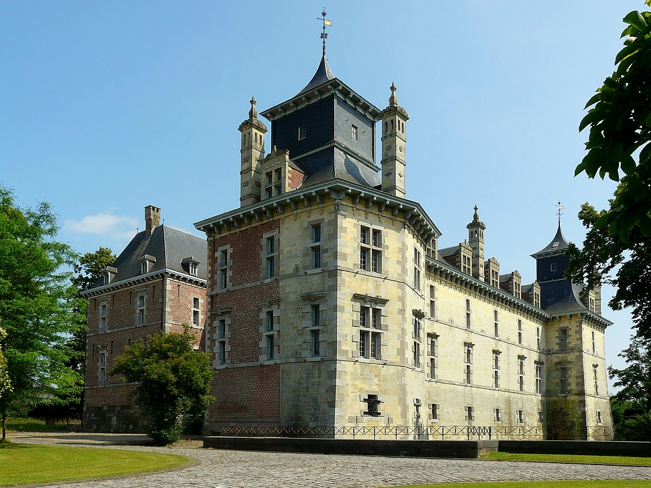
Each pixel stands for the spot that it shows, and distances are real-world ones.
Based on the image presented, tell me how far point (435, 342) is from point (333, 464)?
2230 centimetres

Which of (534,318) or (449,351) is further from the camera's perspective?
(534,318)

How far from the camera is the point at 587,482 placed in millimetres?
12203

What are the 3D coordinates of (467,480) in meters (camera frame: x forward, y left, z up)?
(12.73, -2.83, -4.74)

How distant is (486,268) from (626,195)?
43.8 meters

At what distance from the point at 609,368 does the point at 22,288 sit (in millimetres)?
52643

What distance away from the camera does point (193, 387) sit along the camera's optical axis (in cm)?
2631

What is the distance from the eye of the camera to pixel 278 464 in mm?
16954

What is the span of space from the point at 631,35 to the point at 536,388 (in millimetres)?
50467

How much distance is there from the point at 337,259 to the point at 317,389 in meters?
5.43

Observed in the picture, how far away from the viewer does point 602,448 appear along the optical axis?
68.9 ft

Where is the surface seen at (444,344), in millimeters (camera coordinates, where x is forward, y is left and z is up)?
(39250, -7331, -6192)

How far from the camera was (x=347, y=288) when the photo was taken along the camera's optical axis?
2681cm

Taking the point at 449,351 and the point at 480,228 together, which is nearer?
the point at 449,351

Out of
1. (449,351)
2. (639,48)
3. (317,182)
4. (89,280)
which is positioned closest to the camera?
(639,48)

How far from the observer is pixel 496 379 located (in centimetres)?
4491

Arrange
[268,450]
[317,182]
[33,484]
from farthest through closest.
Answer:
[317,182]
[268,450]
[33,484]

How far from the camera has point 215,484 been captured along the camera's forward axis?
12.0m

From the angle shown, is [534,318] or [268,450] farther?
[534,318]

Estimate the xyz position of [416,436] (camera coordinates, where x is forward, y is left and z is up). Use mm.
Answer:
(29063, -4144, -8805)

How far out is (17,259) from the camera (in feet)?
80.3

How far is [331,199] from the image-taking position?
27.4 m

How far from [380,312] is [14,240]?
14887 mm
